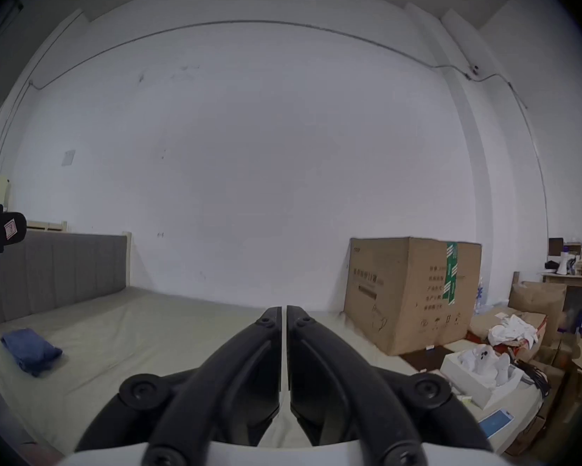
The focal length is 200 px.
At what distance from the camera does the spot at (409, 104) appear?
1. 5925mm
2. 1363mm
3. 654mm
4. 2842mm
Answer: 2.
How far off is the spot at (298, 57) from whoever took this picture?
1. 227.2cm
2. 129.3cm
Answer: 2.
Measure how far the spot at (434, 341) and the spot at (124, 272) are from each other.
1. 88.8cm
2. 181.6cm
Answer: 2.
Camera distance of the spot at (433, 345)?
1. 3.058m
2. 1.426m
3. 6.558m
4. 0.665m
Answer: 4.
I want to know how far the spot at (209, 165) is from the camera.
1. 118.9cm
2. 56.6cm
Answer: 1.
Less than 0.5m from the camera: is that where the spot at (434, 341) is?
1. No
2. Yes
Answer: 1.
